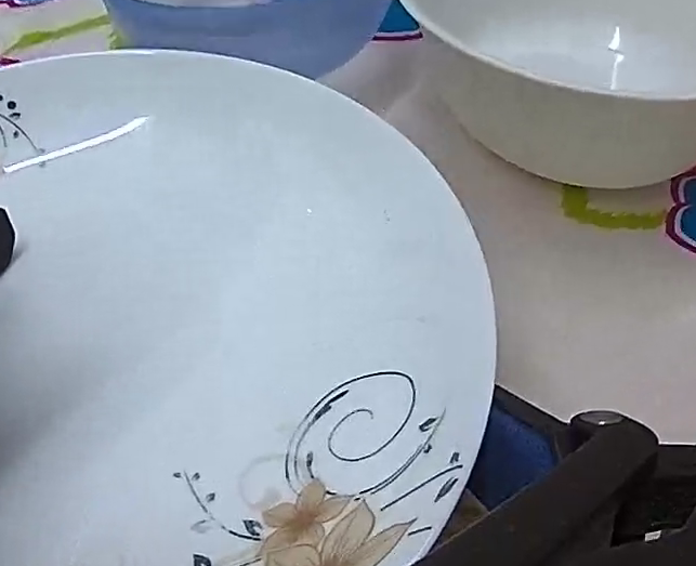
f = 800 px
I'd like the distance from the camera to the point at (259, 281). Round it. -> 0.17 meters
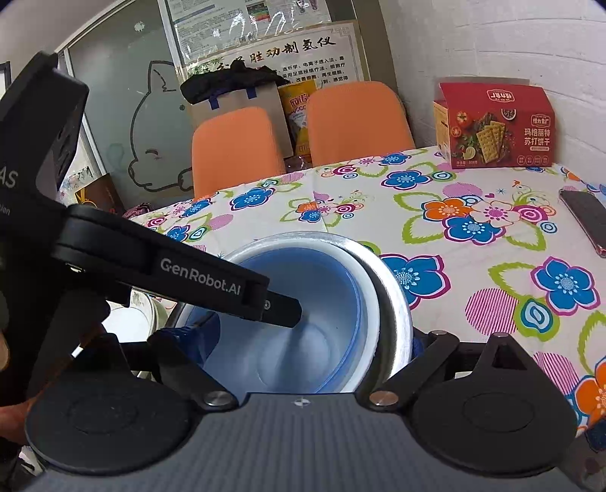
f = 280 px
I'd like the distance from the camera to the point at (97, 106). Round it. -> 1.29 meters
